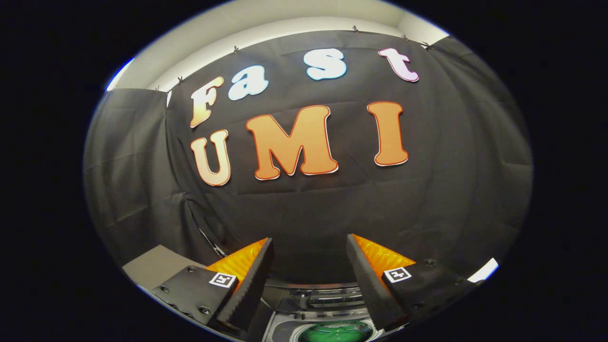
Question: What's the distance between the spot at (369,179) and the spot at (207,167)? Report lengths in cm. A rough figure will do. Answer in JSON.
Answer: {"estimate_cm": 88}

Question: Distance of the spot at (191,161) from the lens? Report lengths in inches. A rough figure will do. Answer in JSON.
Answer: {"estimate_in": 32}

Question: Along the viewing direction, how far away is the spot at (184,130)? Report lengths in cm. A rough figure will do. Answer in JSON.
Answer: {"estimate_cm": 78}

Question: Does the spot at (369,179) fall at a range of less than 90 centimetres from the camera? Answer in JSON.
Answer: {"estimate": true}

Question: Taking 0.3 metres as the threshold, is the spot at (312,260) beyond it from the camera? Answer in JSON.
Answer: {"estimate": true}

